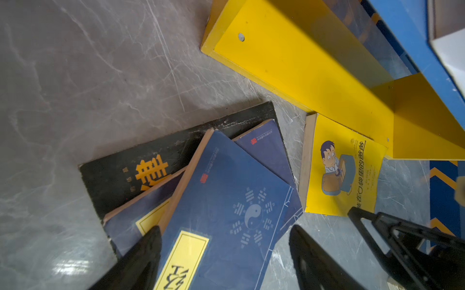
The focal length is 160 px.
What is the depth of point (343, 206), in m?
0.283
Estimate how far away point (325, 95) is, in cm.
28.3
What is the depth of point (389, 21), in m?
0.118
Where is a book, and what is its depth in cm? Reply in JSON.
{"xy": [343, 157], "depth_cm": 28.7}
